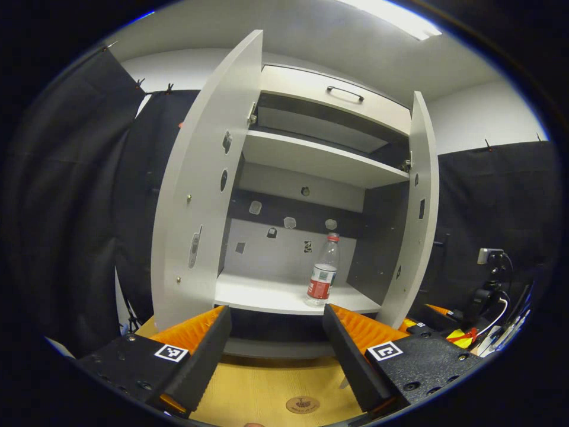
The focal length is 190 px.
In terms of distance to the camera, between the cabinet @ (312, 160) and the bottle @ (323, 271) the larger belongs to the cabinet.
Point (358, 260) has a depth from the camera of 67.0 cm.
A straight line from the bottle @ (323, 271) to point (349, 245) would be 33.7 cm long.
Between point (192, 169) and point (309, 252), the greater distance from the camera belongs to point (309, 252).
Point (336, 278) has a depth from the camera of 70.6 cm.
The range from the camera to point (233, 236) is 64.8 cm.
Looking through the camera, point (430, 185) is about 36.6 cm away.
